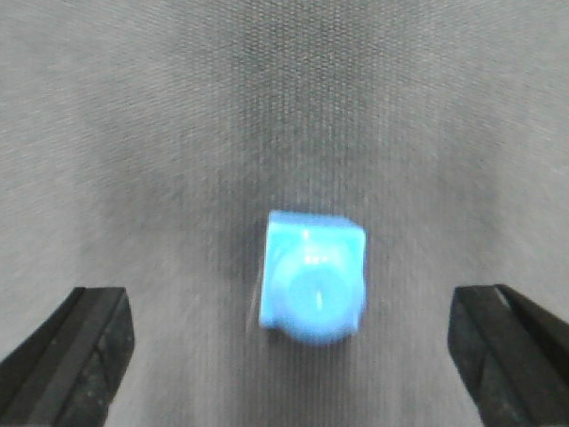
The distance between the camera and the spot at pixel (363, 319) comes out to one hundred eighty-four millimetres.
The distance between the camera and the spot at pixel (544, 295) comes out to one hundred eighty-two millimetres.
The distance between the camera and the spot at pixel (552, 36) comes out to one hundred seventy-six millimetres.
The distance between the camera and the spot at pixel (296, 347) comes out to one hundred eighty-five millimetres.
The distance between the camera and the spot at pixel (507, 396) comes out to seventy-nine millimetres.
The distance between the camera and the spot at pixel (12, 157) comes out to one hundred seventy-eight millimetres.
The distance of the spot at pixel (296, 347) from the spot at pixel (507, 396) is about one hundred thirteen millimetres.
